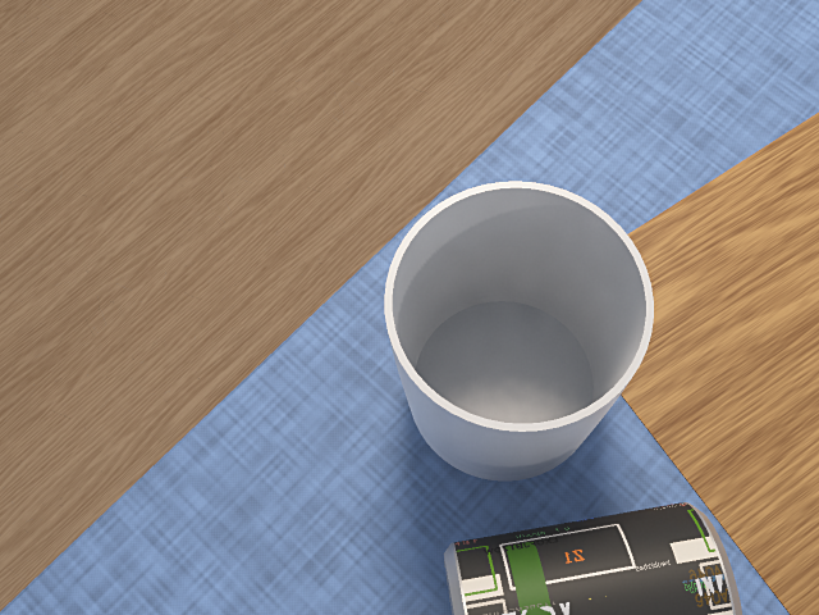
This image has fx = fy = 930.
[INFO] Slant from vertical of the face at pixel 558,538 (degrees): 38
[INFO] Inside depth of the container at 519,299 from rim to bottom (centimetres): 11.1
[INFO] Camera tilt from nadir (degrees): 22
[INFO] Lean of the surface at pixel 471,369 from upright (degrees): 90
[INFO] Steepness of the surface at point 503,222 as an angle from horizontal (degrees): 88
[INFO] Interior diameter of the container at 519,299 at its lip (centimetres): 9.8
